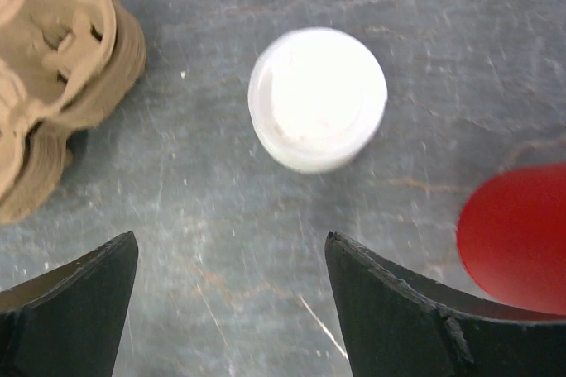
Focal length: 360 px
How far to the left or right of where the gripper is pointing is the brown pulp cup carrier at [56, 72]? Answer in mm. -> 147 mm left
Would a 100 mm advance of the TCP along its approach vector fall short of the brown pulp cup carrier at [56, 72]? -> yes
